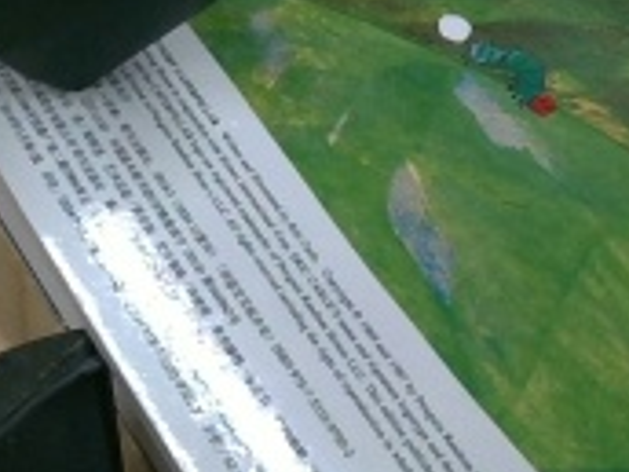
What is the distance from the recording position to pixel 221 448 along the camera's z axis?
0.07m

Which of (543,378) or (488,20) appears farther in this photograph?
(488,20)

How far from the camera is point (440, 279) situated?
8.4cm

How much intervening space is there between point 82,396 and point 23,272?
49 mm

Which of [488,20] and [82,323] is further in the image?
[488,20]

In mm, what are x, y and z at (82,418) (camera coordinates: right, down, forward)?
(-21, 17, 76)

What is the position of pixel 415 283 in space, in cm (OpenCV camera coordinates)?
(1.1, 0.5, 8.4)

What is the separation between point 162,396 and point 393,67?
50 mm

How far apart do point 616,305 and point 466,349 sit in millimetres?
19

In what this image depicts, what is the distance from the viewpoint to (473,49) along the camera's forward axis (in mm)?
104

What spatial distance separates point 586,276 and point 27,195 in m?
0.06

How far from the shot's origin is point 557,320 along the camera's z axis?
0.271 ft

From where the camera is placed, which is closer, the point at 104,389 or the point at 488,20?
the point at 104,389

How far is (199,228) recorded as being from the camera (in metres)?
0.09

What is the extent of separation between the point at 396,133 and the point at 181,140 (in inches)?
0.96

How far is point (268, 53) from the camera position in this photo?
0.10 meters

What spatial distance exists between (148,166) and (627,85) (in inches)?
2.46

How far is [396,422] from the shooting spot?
0.07 m

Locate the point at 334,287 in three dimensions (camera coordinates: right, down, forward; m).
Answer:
(0.002, 0.005, 0.083)

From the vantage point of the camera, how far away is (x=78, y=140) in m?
0.09

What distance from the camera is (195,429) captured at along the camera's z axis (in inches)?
2.90
